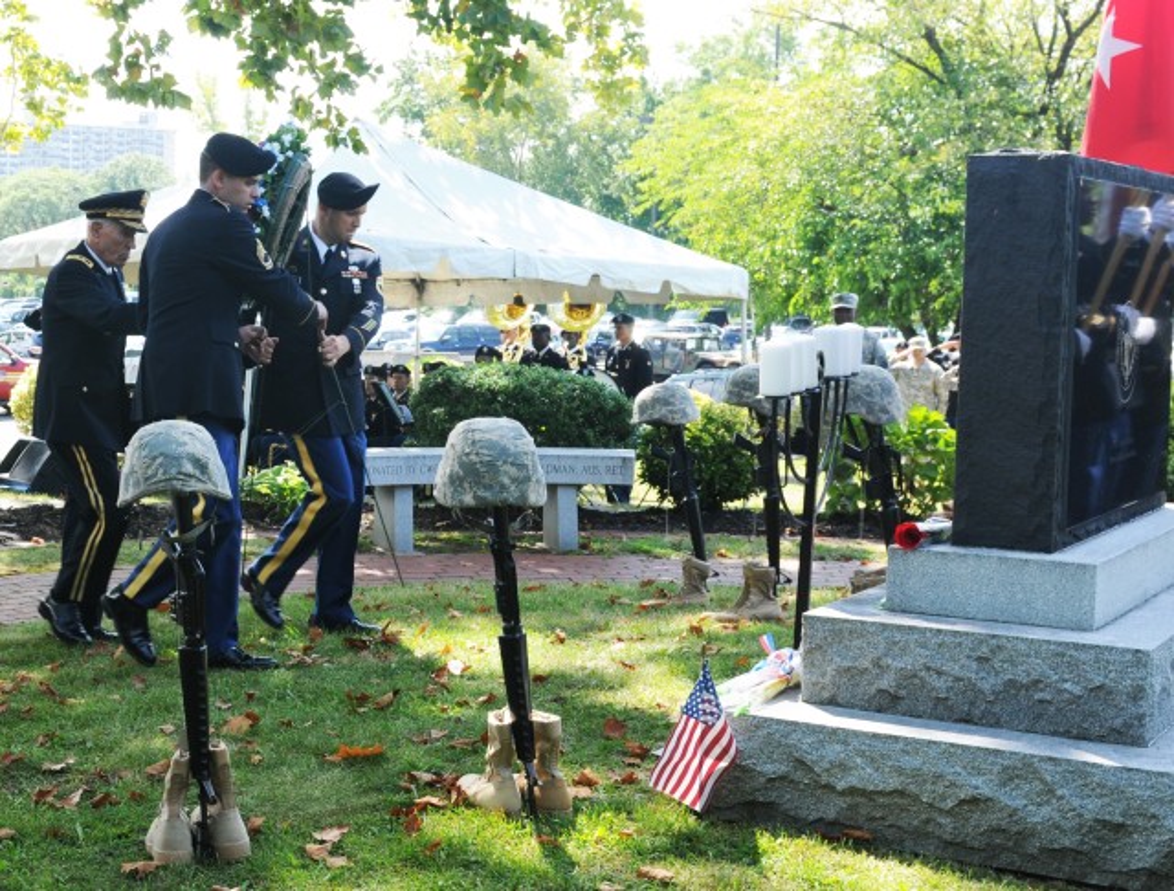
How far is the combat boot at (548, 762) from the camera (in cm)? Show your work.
Edge pixels: (545, 711), (554, 815)
Actual span ≈ 32.9 cm
Apparent span = √((554 - 545)² + (815 - 711)²) = 104 px
Focal length ≈ 1620 px
Depth = focal length · actual span / apparent span = 1620 · 32.9 / 104 = 512.5 cm
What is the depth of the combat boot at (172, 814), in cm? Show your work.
Edge pixels: (176, 750), (181, 864)
Actual span ≈ 32.3 cm
Apparent span = √((181 - 176)² + (864 - 750)²) = 114 px
Depth = focal length · actual span / apparent span = 1620 · 32.3 / 114 = 459.0 cm
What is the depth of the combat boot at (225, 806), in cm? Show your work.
Edge pixels: (212, 742), (241, 861)
Actual span ≈ 35.2 cm
Apparent span = √((241 - 212)² + (861 - 742)²) = 122 px
Depth = focal length · actual span / apparent span = 1620 · 35.2 / 122 = 467.4 cm
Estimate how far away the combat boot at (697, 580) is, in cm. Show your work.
Edge pixels: (693, 556), (693, 604)
Actual span ≈ 27.1 cm
Apparent span = 604 - 556 = 48 px
Depth = focal length · actual span / apparent span = 1620 · 27.1 / 48 = 914.6 cm
